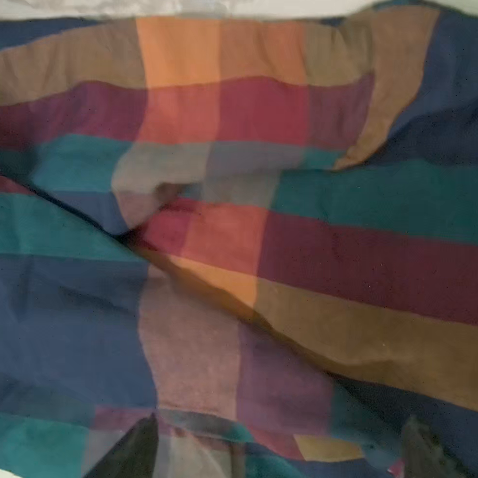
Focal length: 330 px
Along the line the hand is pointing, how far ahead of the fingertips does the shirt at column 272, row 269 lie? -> Approx. 0.089 metres.
